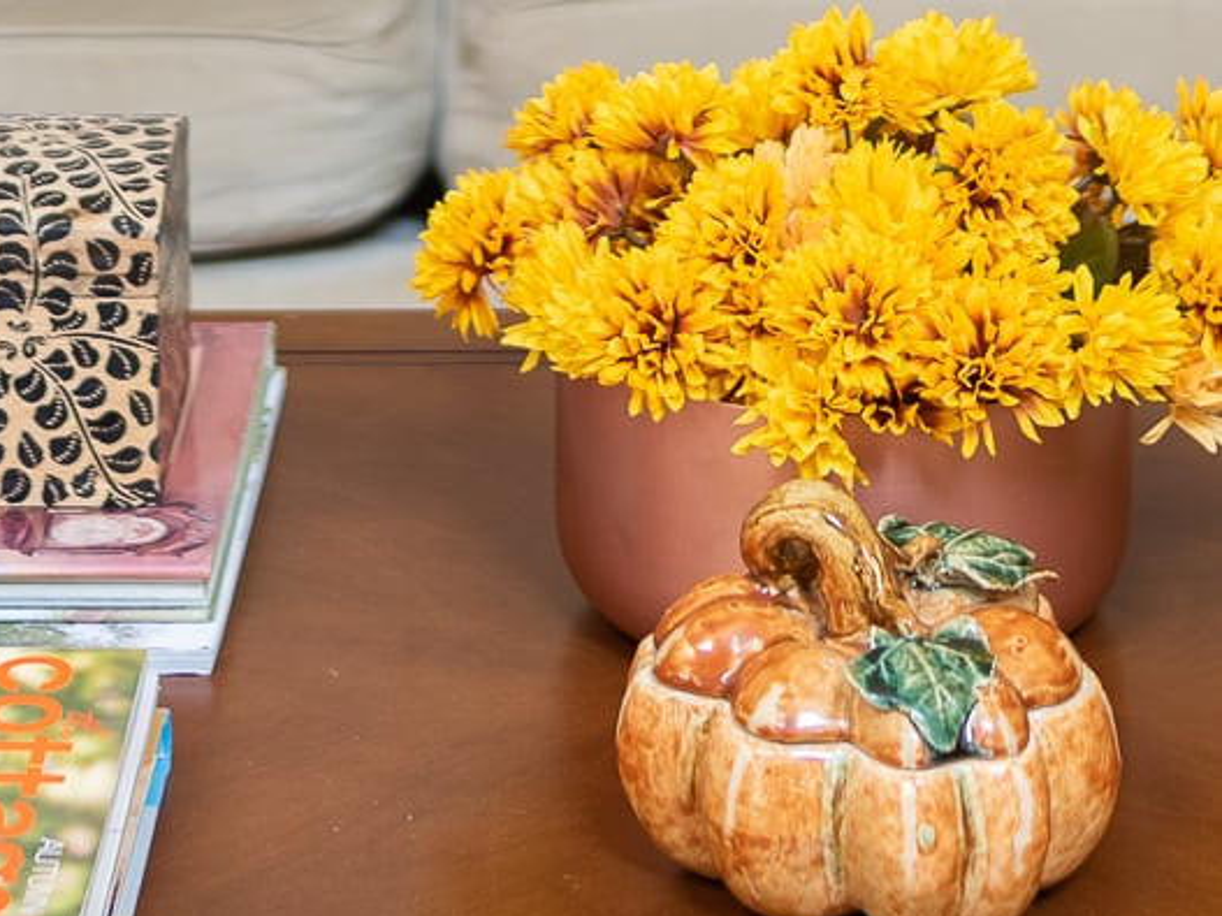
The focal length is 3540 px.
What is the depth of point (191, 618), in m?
1.166
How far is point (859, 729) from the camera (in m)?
0.971
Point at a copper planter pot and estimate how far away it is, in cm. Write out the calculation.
Location: (703, 497)
Endpoints: (555, 497), (1125, 497)
Size in pixels = 1125 - 555 = 570 px
Actual size: about 17.9 cm
Depth = focal length * actual size / size in pixels = 3540 * 17.9 / 570 = 111.2 cm
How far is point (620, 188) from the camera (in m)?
1.137
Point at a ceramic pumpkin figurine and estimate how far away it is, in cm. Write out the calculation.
Location: (868, 727)
Endpoints: (636, 657), (1114, 801)
Size in pixels = sqrt((1114 - 636)^2 + (801 - 657)^2) = 499 px
Actual size: about 13.9 cm
Depth = focal length * actual size / size in pixels = 3540 * 13.9 / 499 = 98.6 cm
